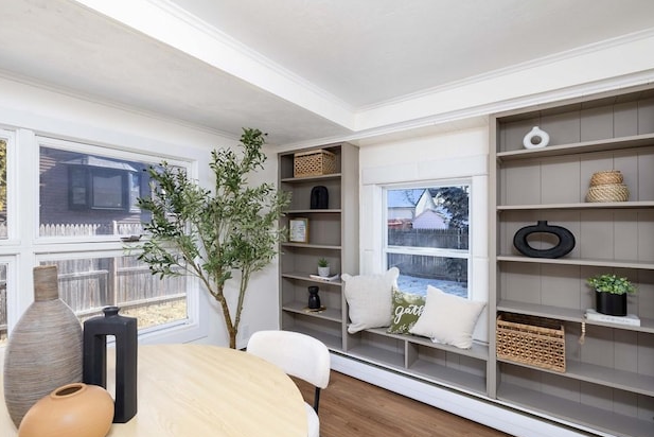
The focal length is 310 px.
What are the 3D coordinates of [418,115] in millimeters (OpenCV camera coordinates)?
(704, -800, 2408)

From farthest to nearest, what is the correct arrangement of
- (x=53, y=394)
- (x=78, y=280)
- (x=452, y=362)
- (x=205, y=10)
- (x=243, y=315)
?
1. (x=243, y=315)
2. (x=452, y=362)
3. (x=78, y=280)
4. (x=205, y=10)
5. (x=53, y=394)

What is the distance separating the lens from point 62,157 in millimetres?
2020

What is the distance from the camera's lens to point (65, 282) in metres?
2.05

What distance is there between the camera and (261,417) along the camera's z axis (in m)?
1.03

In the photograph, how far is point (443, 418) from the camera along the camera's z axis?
223 centimetres

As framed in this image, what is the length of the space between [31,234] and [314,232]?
2.24m

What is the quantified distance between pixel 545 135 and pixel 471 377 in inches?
72.2

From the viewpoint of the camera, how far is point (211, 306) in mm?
2803

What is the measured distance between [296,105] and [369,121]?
0.77 metres

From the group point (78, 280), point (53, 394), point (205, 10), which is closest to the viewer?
point (53, 394)

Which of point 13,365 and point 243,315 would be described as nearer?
point 13,365

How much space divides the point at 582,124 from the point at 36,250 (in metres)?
3.54

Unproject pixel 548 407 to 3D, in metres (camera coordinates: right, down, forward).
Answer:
(1.43, 1.22, 2.01)

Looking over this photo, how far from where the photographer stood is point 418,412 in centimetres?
230

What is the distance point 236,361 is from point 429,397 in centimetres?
167

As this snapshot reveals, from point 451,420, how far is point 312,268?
1.82 metres

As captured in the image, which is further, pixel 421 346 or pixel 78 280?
pixel 421 346

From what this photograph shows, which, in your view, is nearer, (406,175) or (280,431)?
(280,431)

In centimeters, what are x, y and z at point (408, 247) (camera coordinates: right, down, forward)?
(76, 27, 292)

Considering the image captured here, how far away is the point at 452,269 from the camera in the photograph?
266 cm

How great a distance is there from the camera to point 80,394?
0.85 meters

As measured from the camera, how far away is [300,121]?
2.50 m
